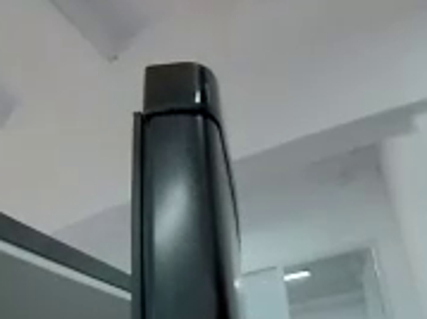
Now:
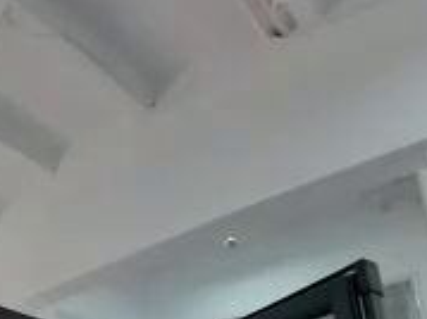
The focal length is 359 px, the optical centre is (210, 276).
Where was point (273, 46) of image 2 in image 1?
[249, 2]
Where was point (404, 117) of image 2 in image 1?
[389, 81]
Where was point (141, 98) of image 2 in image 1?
[103, 50]
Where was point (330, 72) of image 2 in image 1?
[311, 32]
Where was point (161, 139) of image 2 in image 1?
[124, 93]
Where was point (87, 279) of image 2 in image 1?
hidden
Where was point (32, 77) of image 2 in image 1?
out of view
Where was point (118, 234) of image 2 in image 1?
[77, 194]
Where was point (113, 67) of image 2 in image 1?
[75, 15]
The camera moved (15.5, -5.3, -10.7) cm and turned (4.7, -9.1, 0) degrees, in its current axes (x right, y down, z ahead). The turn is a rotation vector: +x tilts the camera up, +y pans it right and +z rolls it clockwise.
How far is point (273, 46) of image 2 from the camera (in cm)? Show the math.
Match in image 1: (249, 2)
Lens distortion: too large to triangulate
Depth ≈ 223.7 cm
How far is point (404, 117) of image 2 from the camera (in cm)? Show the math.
Match in image 1: (389, 81)
Lens distortion: too large to triangulate
Depth ≈ 150.2 cm
